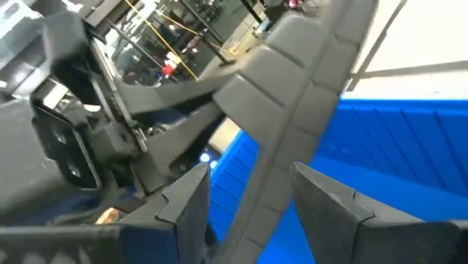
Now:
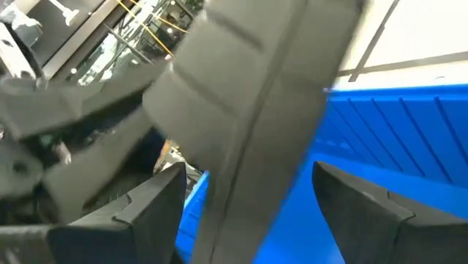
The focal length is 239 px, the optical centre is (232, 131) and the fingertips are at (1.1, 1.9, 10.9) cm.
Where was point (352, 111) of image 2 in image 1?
[356, 119]
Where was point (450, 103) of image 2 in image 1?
[446, 117]
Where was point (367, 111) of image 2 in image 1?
[369, 120]
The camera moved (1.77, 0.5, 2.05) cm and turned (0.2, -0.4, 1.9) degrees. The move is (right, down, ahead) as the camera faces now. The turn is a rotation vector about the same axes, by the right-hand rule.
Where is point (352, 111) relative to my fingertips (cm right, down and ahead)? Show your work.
Same point in image 1: (356, 119)
Lens distortion: small
Corrected for the turn = (356, 119) rotated by (-0.2, 0.4, -1.9) degrees = (358, 116)
Shift in x = 358 − 352 = 6 px, too small to triangulate
Depth ≈ 32.5 cm
Right of the camera = (x − centre x) × depth / focal length = (352 − 232) × 32.5 / 239 = 16.3 cm
Down from the camera = (y − centre y) × depth / focal length = (111 − 131) × 32.5 / 239 = -2.7 cm
Offset = (right, down, depth) − fingertips = (16.3, -2.7, 32.5) − (1.1, 1.9, 10.9) = (15.2, -4.6, 21.6) cm
Between the fingers? no
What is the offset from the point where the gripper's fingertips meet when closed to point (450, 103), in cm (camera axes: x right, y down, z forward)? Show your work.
Same point in image 1: (446, 117)
Lens distortion: small
Corrected for the turn = (446, 117) rotated by (-0.2, 0.4, -1.9) degrees = (448, 111)
Shift in y = 111 − 103 = 8 px, too small to triangulate
Depth ≈ 22.2 cm
Right of the camera ≈ 20.5 cm
Down from the camera ≈ -2.6 cm
Offset = (right, down, depth) − fingertips = (20.5, -2.6, 22.2) − (1.1, 1.9, 10.9) = (19.4, -4.5, 11.3) cm
Between the fingers? no
